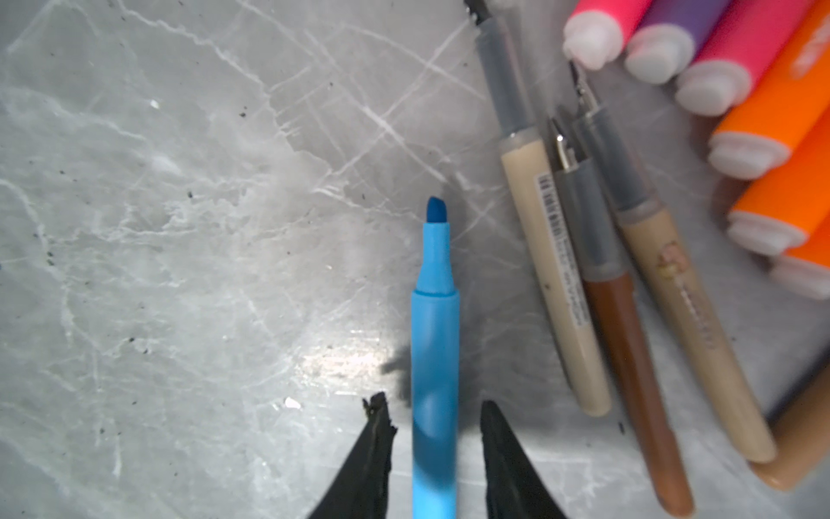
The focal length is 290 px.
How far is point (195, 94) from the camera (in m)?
0.096
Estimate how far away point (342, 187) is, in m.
0.096
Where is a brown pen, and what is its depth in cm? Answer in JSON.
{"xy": [609, 287], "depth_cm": 8.3}
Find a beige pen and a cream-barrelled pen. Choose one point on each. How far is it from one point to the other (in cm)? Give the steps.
Beige pen: at (644, 219), depth ≈ 8.0 cm
Cream-barrelled pen: at (525, 163), depth ≈ 8.1 cm
Difference in the image plane ≈ 3.5 cm
Depth difference = 8.1 - 8.0 = 0.1 cm
Total distance = sqrt(difference in the image plane^2 + depth difference^2) = sqrt(3.5^2 + 0.1^2) = 3.5 cm
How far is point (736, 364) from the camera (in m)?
0.085
